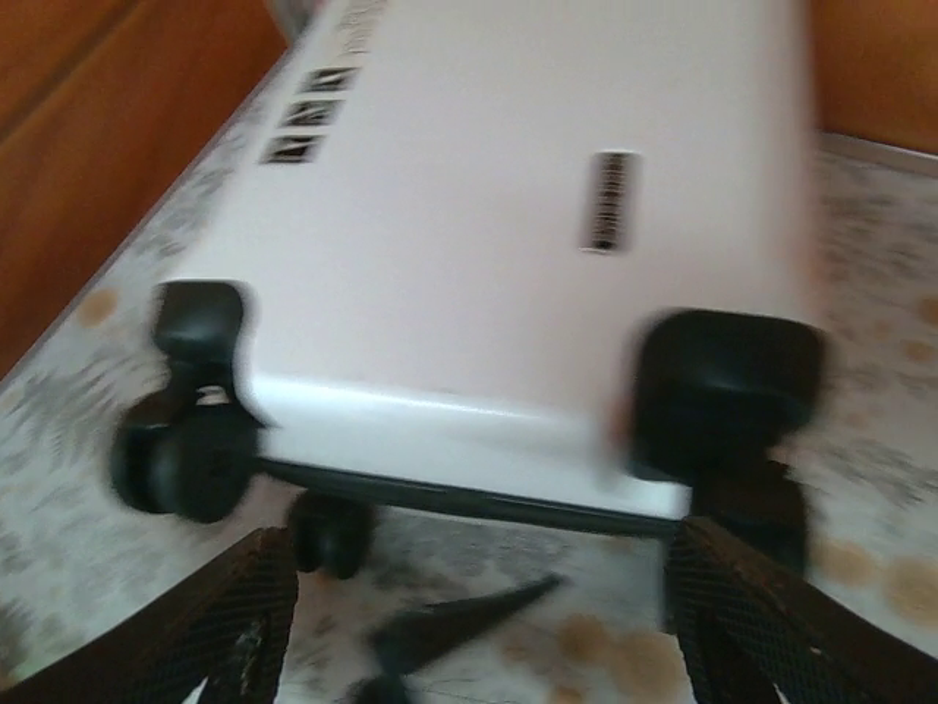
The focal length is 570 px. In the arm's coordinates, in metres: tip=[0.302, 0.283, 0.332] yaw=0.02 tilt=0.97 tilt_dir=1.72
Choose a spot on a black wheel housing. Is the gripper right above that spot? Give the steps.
Black wheel housing: at (729, 389)
Spot straight below the gripper: (577, 628)
Error right in the image ≈ 0.069 m
Error up in the image ≈ 0.065 m
Image right, in the arm's axes = (cos(yaw), sin(yaw)) = (cos(0.02), sin(0.02)) = (1.000, 0.020)
Image up, in the arm's axes = (-sin(yaw), cos(yaw)) = (-0.020, 1.000)
Move = error right * image right + error up * image up = 0.069 * (1.000, 0.020) + 0.065 * (-0.020, 1.000) = (0.068, 0.066) m
New position = tip + move = (0.302, 0.283) + (0.068, 0.066) = (0.370, 0.349) m
Distance to move = sqrt(0.068^2 + 0.066^2) = 0.095 m
Lined up (within 0.02 m)? 0.095 >= 0.02, so no
